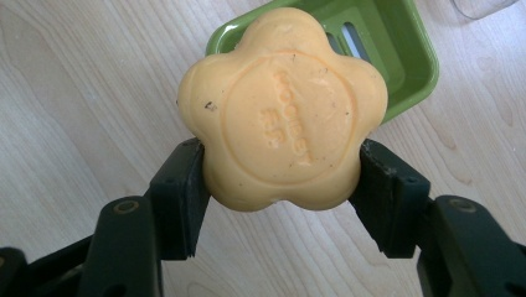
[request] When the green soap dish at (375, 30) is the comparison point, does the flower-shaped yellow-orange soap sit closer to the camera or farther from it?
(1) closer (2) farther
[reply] 1
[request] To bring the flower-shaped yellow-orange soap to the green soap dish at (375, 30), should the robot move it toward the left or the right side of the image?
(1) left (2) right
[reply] 2
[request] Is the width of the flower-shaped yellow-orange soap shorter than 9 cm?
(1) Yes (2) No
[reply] 1
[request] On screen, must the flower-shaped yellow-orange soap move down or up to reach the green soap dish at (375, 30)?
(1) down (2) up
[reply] 2
